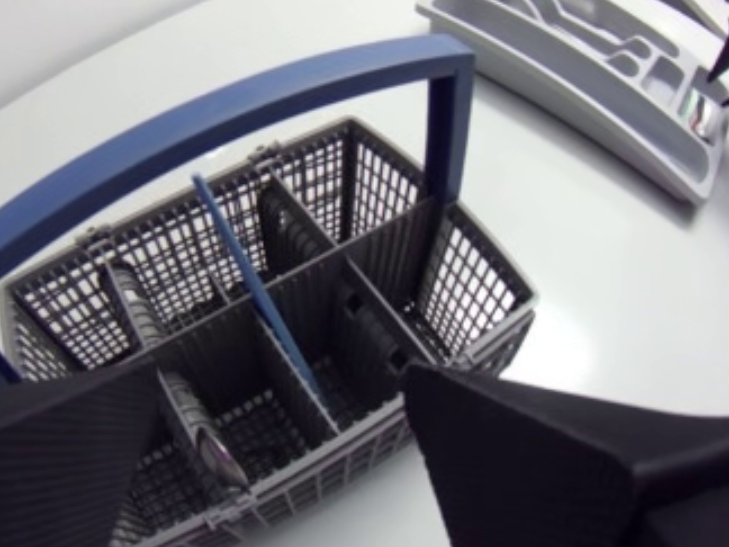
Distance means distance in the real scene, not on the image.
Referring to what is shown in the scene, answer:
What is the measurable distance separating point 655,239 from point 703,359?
0.382 feet

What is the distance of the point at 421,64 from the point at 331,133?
0.406ft

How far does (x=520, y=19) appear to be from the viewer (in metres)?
0.503

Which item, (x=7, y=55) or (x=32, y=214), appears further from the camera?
(x=7, y=55)

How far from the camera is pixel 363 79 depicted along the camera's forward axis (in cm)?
15.2

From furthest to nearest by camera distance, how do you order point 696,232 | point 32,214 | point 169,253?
point 696,232 > point 169,253 > point 32,214

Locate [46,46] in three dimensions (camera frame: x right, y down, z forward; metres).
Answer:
(-0.370, -0.271, 0.475)

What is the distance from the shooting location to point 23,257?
0.380 ft

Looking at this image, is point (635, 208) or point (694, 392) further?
point (635, 208)

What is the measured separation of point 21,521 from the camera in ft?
0.167

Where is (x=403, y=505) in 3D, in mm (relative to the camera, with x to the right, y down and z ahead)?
(27, 136, 280)

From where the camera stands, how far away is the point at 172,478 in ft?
0.886

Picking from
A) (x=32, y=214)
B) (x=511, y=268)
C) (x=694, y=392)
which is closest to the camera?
(x=32, y=214)

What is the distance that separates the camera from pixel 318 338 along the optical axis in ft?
0.944

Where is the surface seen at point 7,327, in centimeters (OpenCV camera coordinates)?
(-16.3, 2.8, 19.4)

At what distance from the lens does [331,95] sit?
148mm

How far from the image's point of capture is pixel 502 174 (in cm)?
43.4

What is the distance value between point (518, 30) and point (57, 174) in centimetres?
53.3

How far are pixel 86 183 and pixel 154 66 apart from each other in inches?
18.31

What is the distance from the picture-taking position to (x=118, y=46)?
52.6cm

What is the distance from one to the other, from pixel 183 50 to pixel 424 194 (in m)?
0.411

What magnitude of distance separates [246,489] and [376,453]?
8.7 cm

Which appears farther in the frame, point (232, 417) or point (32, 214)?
point (232, 417)
